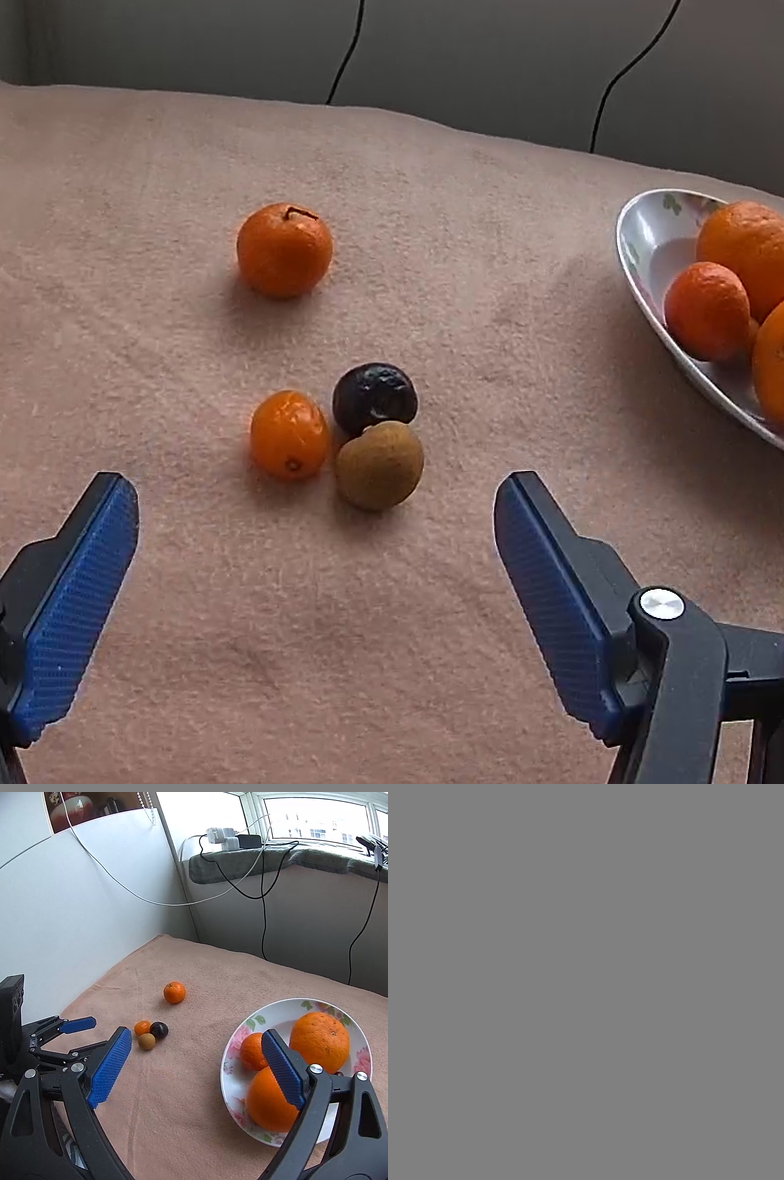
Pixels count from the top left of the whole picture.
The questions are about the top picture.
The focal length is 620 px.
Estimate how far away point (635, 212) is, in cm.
27.3
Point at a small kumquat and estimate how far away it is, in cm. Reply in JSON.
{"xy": [289, 435], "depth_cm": 18.0}
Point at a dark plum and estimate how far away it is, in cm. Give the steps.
Pixel: (376, 398)
Opposite edges: (331, 408), (414, 386)
Size in the image = √((414 − 331)² + (408 − 386)²) = 86 px
True size ≈ 2.7 cm
Depth = focal length × true size / size in the image = 620 × 2.7 / 86 = 19.5 cm
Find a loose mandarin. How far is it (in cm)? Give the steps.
Pixel: (283, 249)
Opposite edges: (235, 251), (333, 251)
Size in the image = 333 − 235 = 98 px
True size ≈ 3.7 cm
Depth = focal length × true size / size in the image = 620 × 3.7 / 98 = 23.4 cm
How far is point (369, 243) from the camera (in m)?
0.270
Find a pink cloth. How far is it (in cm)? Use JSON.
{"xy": [27, 304], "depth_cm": 21.9}
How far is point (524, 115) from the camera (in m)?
0.494
